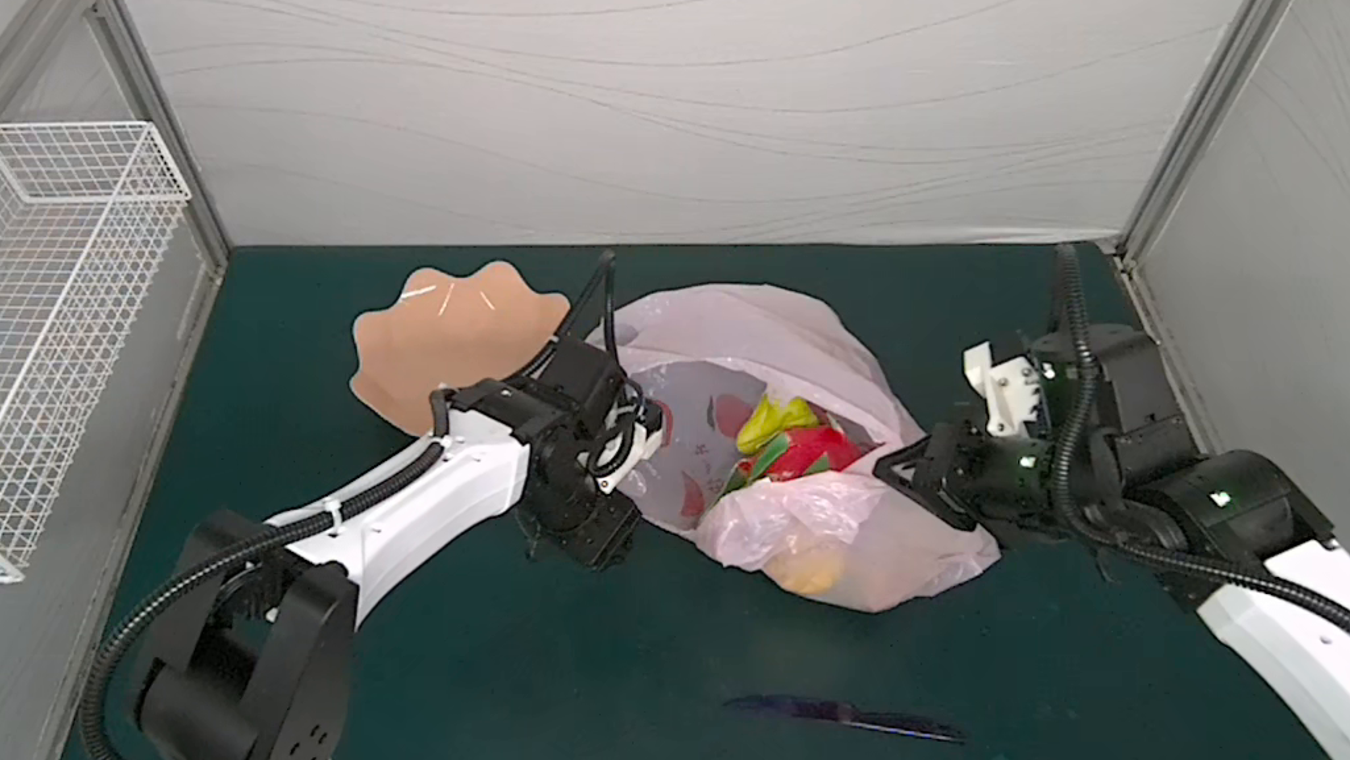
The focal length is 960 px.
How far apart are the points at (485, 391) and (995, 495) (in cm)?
35.0
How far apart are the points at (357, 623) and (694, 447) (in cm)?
60.3
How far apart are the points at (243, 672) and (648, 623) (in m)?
0.492
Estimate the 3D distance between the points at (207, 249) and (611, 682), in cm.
77.1
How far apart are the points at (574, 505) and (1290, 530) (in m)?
0.474
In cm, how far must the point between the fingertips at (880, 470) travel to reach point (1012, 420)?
11.0
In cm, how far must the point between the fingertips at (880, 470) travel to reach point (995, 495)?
12.0
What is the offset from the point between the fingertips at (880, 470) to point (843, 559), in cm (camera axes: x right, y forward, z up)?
-0.7, 10.3, -9.2
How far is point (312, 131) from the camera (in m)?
1.131
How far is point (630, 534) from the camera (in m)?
0.819
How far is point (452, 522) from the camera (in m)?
0.579
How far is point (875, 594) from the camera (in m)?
0.876
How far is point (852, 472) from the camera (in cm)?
75.4
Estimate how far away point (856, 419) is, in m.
0.764
